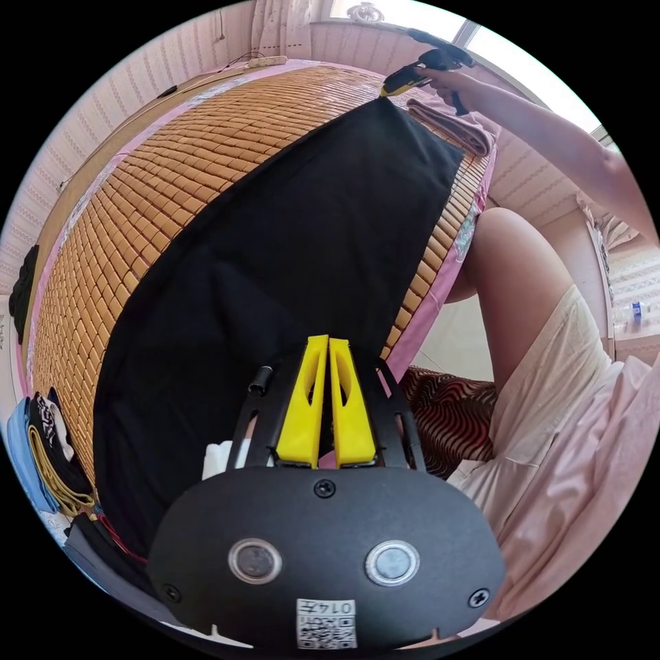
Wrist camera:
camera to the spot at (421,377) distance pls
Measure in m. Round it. Roughly 0.46 m.
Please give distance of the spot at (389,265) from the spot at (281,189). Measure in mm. Around 165 mm.
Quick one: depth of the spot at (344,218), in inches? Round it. Its depth is about 8 in.
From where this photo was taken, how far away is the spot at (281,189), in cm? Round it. The camera is 20 cm from the spot at (281,189).
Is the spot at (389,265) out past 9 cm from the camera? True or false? true
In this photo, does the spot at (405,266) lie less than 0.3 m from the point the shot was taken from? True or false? true
